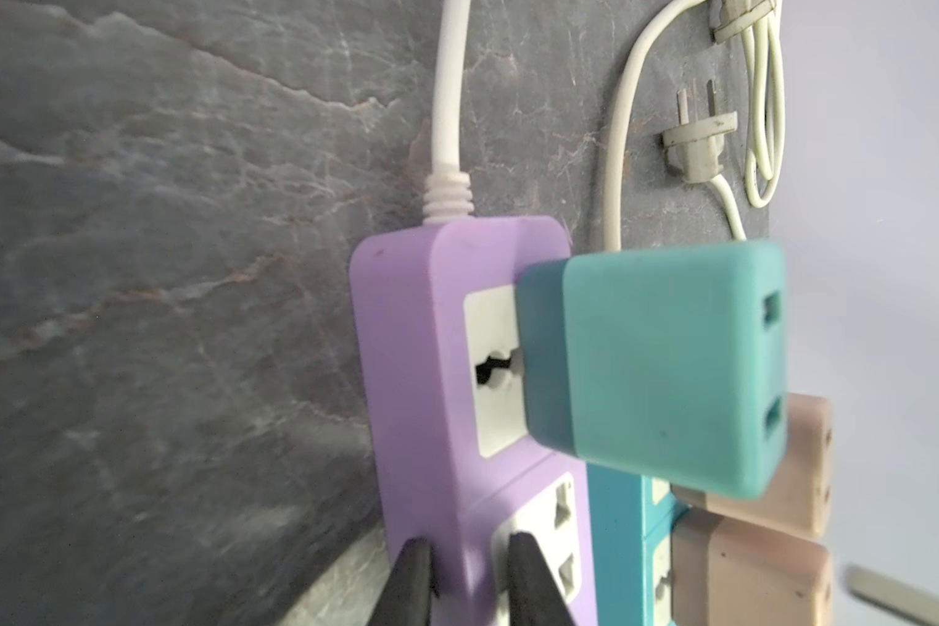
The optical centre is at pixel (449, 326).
> Along the camera's axes (x right, y down, z forward), how many mm is the tan adapter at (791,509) from the gripper's fingertips in x, in y, and in z? Make each value positive if it lies on that axis's positive side of the fingertips.
(107, 5, 39)
> If the gripper had to move its fingertip point to the teal plug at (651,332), what x, y, z displacement in mm along the camera axes (x right, y down, z forward) would that be?
(34, -50, -21)
> Write the position of the purple power strip relative to the camera as x, y, z, in mm, using the axes x right, y down, z forward.
(-1, 32, 85)
